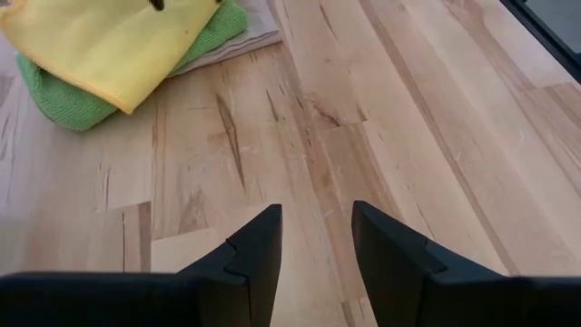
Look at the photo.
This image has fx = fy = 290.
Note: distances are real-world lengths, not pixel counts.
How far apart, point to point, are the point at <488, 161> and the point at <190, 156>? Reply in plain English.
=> ~0.229 meters
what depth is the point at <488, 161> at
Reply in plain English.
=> It's about 0.218 meters away.
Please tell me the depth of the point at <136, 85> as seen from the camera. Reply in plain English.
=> 0.229 meters or so.
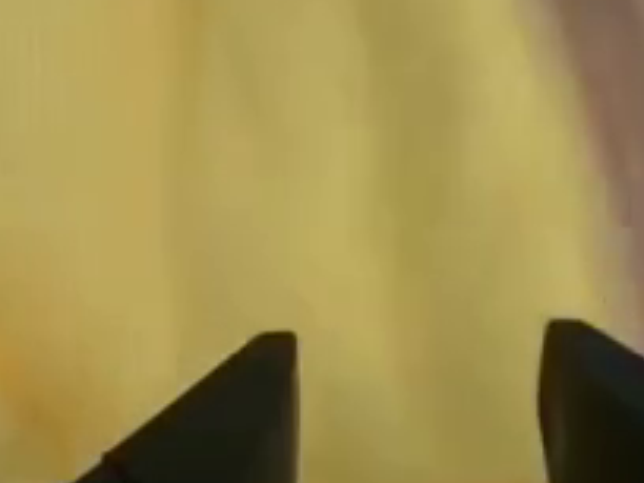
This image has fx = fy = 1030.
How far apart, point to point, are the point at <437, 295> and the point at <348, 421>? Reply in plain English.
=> ~0.020 meters
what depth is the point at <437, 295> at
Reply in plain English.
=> It's about 0.137 meters away.
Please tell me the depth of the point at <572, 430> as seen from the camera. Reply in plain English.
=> 0.096 meters or so.
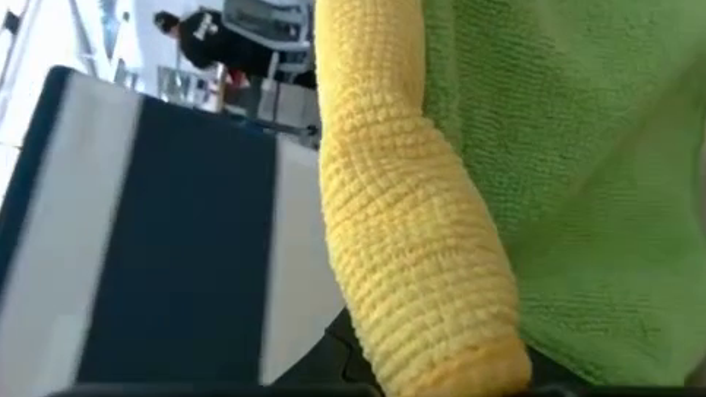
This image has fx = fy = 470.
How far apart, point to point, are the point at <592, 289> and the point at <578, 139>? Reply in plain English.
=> ~0.039 meters
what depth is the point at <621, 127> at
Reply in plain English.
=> It's about 0.121 meters away.
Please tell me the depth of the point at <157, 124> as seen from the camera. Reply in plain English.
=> 0.218 meters or so.
